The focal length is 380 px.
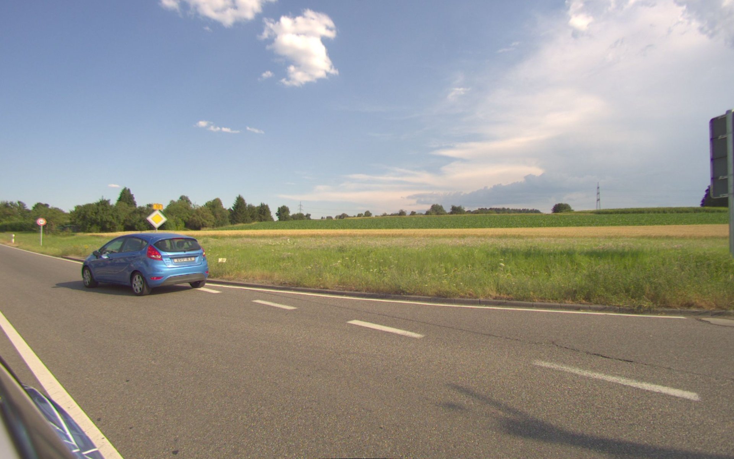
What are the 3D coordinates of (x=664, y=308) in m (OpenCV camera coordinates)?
(5.54, 1.42, 6.97)

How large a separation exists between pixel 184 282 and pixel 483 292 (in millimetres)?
6400

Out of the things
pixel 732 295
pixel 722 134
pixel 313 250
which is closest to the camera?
pixel 732 295

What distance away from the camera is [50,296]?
8.84 m

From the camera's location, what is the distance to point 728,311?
676 cm

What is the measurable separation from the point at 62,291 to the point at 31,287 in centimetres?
165

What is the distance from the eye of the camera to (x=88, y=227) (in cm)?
7249

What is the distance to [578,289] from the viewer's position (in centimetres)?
796

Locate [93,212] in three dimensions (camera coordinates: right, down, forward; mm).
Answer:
(-51164, -3001, 72775)

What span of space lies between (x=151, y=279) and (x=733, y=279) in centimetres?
1220

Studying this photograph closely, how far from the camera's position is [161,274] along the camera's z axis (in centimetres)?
826

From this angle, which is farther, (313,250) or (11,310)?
(313,250)

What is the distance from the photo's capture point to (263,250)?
20.8 m

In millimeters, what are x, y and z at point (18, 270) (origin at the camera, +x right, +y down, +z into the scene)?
(-13724, 1647, 15264)

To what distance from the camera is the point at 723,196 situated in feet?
39.2

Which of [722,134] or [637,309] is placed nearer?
[637,309]

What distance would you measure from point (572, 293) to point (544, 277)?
1799 millimetres

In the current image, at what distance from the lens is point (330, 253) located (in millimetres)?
14987

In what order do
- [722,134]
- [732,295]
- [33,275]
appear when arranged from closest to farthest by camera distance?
[732,295] < [722,134] < [33,275]

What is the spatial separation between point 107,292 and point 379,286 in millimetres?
6776

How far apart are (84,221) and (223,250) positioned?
81.1 m

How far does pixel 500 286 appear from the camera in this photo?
865 cm

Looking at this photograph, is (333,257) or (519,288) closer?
(519,288)
